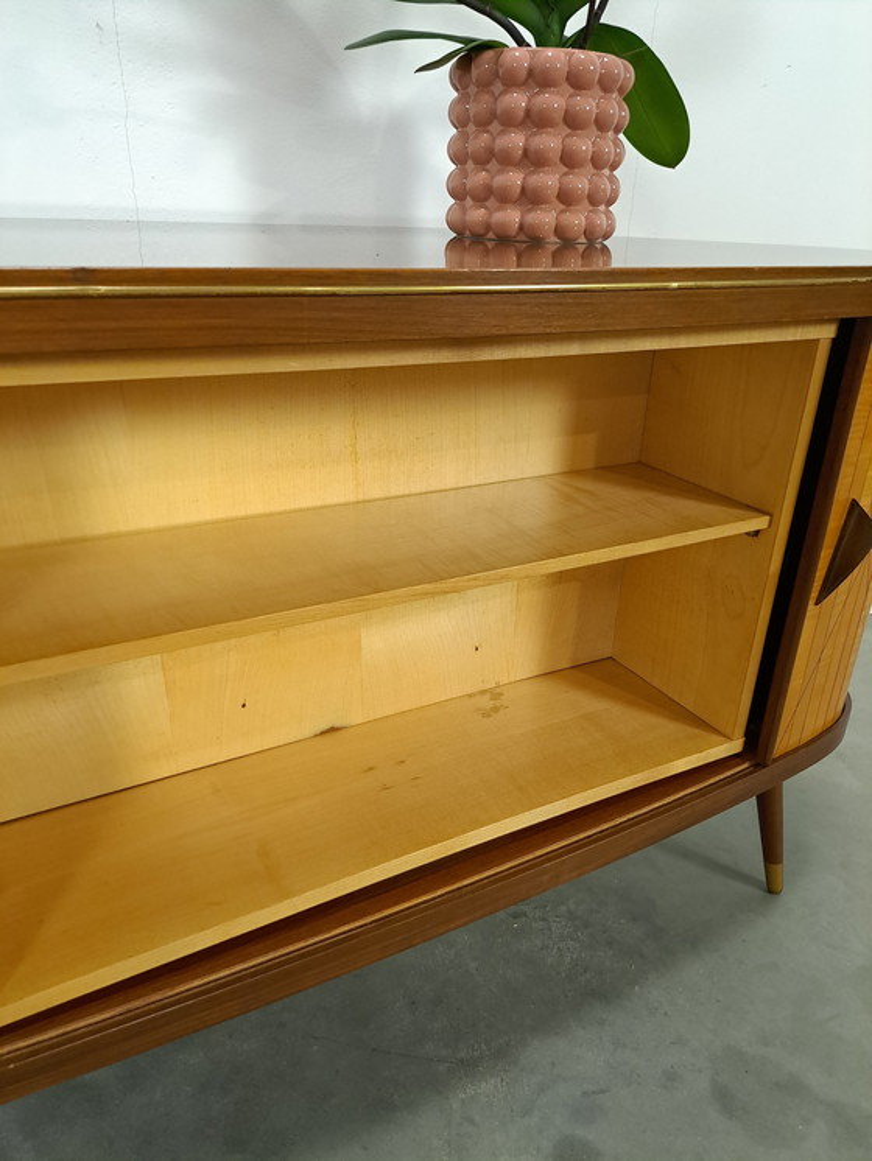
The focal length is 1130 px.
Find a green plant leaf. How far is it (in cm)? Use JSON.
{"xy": [411, 38], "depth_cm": 96.3}
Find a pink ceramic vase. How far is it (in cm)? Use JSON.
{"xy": [536, 143], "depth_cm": 94.4}
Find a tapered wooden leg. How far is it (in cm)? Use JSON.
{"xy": [773, 836], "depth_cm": 132.4}
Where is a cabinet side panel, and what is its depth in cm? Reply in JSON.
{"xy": [840, 606], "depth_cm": 119.4}
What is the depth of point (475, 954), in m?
1.26
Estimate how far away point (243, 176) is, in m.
1.10
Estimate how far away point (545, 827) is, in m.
1.12
